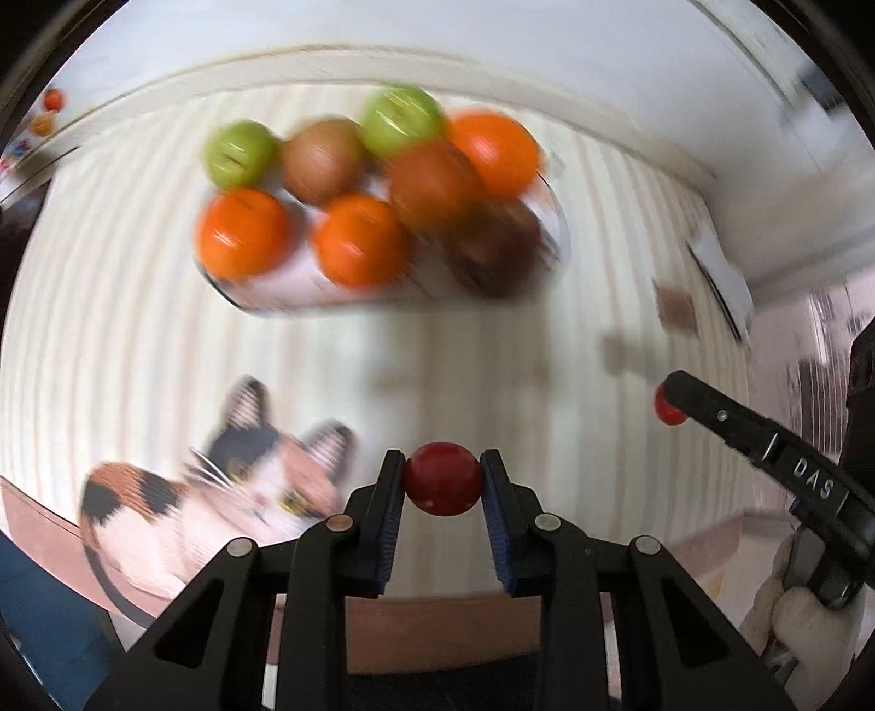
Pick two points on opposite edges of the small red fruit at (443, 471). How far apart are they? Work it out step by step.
True size ~ 2.7 cm
Opposite edges: (443, 441), (443, 517)
Apparent size = 517 - 441 = 76 px
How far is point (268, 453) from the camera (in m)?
0.196
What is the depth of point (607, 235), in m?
0.288
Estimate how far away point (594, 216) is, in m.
0.288
